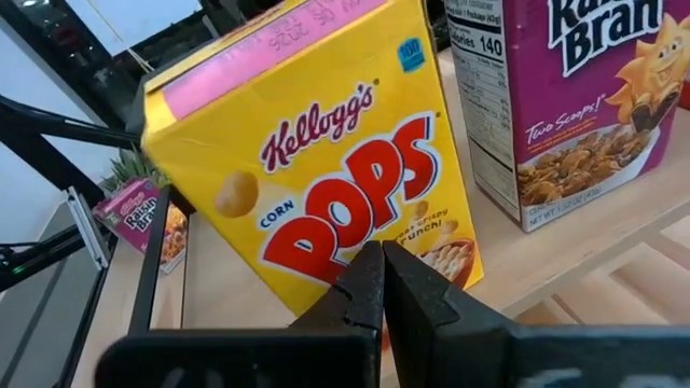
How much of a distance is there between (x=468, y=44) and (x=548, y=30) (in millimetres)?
28

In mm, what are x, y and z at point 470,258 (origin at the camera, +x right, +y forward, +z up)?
(46, 137, -25)

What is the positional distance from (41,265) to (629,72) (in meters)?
0.877

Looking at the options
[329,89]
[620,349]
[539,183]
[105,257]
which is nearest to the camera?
[620,349]

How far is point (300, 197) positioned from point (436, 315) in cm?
5.2

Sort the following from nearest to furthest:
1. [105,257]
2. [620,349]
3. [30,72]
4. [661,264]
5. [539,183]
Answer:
[620,349] < [539,183] < [661,264] < [105,257] < [30,72]

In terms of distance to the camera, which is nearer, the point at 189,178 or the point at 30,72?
the point at 189,178

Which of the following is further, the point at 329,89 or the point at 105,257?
the point at 105,257

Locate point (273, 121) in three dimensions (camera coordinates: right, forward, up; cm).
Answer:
(-2.0, 8.8, 1.8)

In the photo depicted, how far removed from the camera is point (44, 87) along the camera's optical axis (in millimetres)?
2745

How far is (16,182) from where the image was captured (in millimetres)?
2900

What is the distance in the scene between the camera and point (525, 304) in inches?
5.63

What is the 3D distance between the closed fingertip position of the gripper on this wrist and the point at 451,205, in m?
0.029

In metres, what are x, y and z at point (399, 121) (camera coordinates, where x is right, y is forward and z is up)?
(0.013, 0.097, 0.021)

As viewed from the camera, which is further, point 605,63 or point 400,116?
point 605,63

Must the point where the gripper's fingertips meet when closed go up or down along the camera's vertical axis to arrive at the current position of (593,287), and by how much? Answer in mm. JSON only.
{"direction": "down", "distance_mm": 54}

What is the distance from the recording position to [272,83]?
0.083 meters

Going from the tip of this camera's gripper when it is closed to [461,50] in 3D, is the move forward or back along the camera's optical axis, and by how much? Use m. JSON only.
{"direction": "forward", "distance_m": 0.027}

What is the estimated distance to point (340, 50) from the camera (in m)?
0.083

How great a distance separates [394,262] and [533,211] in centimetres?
9.6

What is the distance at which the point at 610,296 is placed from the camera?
10.38 inches

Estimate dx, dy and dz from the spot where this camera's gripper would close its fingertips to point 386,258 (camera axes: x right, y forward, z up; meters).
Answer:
(-0.001, -0.018, 0.002)

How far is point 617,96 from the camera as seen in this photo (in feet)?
0.416

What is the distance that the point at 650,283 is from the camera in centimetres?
26.0

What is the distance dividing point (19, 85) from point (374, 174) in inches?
142.91

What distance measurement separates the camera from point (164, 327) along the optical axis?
0.200m

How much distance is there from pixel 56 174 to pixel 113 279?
207mm
